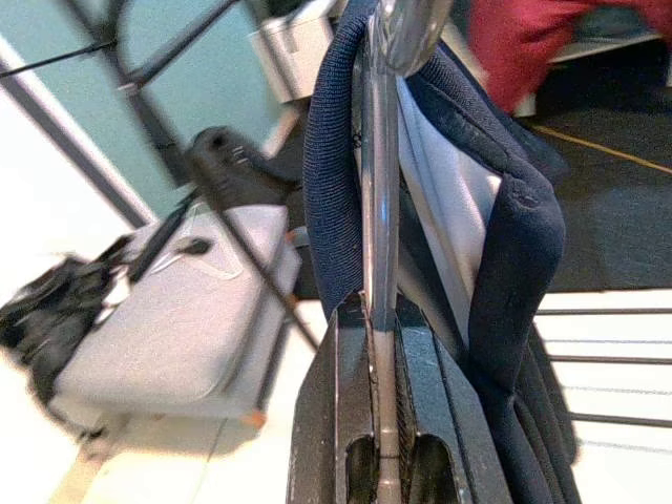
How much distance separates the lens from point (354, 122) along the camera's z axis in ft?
0.356

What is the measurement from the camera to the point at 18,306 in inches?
38.47

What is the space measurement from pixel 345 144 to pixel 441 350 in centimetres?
5.7

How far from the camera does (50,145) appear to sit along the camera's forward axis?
1125mm

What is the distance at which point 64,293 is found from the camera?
1.013 metres

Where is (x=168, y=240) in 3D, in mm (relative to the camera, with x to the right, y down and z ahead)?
(-456, -20, 1164)

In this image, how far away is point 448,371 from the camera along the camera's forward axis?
0.076m

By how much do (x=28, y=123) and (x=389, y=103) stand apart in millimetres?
1299

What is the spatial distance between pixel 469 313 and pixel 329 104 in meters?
0.070

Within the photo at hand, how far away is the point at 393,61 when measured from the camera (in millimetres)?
73

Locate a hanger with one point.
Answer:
(380, 158)

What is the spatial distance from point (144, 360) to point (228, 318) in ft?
0.646

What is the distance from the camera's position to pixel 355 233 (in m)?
0.113

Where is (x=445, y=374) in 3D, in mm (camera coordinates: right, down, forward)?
(20, 22, 75)

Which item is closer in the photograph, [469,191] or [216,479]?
[469,191]

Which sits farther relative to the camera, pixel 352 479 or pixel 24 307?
pixel 24 307

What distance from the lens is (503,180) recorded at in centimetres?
11.6

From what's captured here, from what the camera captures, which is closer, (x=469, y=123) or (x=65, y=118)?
(x=469, y=123)
